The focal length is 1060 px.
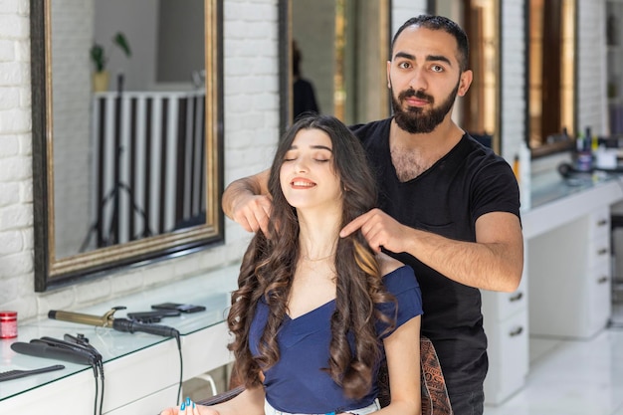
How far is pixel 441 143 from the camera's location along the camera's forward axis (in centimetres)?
222

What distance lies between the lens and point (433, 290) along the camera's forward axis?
7.13 feet

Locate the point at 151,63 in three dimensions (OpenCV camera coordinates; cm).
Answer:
(-48, -43, 318)

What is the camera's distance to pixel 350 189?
207 cm

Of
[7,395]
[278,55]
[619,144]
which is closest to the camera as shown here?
[7,395]

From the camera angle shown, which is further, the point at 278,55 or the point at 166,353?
the point at 278,55

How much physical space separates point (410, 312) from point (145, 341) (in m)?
0.72

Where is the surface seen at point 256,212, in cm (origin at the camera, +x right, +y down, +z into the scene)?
(-11, 1, 213)

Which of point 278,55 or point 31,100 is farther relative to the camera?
point 278,55

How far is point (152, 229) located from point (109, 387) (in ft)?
2.90

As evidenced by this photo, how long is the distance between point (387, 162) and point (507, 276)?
0.41m

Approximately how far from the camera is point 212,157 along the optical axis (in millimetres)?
3305

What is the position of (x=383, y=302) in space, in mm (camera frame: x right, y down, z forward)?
(137, 180, 2016)

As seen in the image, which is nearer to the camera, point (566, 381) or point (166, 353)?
point (166, 353)

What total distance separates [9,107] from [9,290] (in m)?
0.44

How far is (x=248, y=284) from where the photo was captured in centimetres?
215

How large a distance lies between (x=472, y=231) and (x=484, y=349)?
264 mm

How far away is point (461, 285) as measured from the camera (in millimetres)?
2172

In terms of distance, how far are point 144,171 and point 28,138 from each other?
0.63 m

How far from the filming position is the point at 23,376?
217 cm

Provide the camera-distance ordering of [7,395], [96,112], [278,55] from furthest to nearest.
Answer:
1. [278,55]
2. [96,112]
3. [7,395]

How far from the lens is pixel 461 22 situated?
17.9 feet

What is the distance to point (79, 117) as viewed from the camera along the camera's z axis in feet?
9.43
